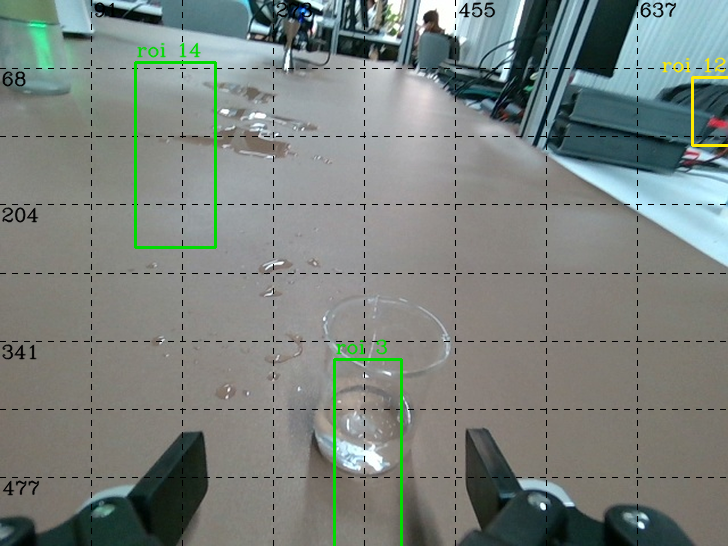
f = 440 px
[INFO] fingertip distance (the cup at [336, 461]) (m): 0.03
